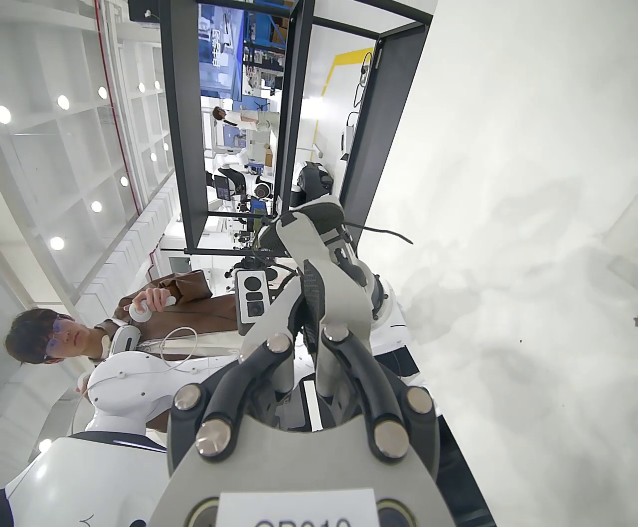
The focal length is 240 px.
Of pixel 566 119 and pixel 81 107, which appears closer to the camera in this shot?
pixel 566 119

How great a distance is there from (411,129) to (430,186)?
0.108 metres

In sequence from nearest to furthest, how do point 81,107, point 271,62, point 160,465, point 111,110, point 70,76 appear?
point 160,465, point 271,62, point 70,76, point 81,107, point 111,110

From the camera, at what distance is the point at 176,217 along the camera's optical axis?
451.0cm

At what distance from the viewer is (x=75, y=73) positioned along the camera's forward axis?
109.79 inches

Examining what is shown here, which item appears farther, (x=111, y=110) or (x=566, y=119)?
(x=111, y=110)

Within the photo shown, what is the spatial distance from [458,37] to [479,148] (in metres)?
0.155

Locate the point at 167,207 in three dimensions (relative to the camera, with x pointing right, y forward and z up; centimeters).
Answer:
(-278.9, 442.3, 88.3)

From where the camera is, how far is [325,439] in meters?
0.057

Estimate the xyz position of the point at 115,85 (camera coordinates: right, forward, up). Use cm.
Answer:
(-297.2, 328.7, 250.0)

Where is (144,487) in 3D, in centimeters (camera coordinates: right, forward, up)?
(-21.7, 27.3, -29.2)

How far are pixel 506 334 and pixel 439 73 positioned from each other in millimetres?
340

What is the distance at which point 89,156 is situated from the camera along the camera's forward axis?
321.0 centimetres

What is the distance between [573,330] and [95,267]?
4.571m

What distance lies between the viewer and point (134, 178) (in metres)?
3.936

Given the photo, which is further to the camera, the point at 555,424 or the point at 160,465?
the point at 160,465

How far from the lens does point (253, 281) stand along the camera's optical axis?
0.818 feet

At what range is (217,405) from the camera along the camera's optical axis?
0.201 feet

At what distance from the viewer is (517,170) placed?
226 mm

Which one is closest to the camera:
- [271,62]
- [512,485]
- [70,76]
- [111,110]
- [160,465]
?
[512,485]

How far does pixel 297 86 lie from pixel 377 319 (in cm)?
63.8

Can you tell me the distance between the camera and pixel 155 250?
411.0 centimetres

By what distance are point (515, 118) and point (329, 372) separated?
0.296 metres
